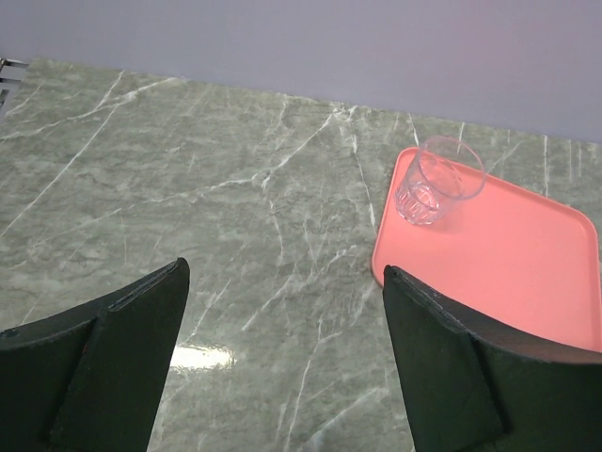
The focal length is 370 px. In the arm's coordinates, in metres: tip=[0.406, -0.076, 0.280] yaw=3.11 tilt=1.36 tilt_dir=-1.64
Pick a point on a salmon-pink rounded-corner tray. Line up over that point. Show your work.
Salmon-pink rounded-corner tray: at (513, 253)
Spot straight below the gripper: (244, 359)
Error right in the picture: about 0.344 m
Error up in the picture: about 0.147 m
Picture right, in the arm's axes = (cos(yaw), sin(yaw)) = (cos(3.11), sin(3.11)) = (-1.000, 0.032)
Picture up, in the arm's axes = (-sin(yaw), cos(yaw)) = (-0.032, -1.000)
Move = error right * picture right + error up * picture up = 0.344 * (-1.000, 0.032) + 0.147 * (-0.032, -1.000) = (-0.349, -0.136) m
Target = tip + move = (0.406, -0.076) + (-0.349, -0.136) = (0.057, -0.212) m
Length of the move = sqrt((-0.349)^2 + (-0.136)^2) = 0.375 m
Lined up to begin with (within 0.02 m)? 0.375 >= 0.02, so no
